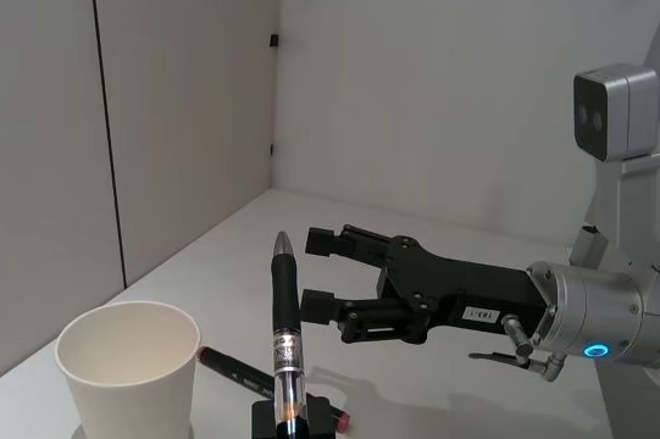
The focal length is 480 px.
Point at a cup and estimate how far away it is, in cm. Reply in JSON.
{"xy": [126, 355], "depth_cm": 35.1}
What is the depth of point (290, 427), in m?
0.17
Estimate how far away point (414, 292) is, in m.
0.29
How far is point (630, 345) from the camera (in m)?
0.28
